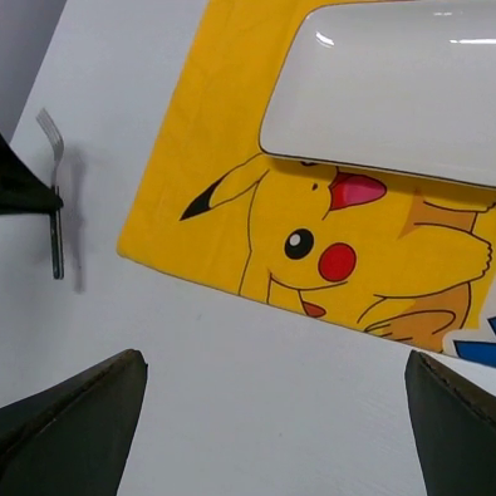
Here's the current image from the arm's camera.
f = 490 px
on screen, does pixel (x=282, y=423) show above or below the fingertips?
below
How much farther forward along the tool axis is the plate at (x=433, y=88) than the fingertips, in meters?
0.316
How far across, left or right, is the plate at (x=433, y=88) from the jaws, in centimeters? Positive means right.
11.8
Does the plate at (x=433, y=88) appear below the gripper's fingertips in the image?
no
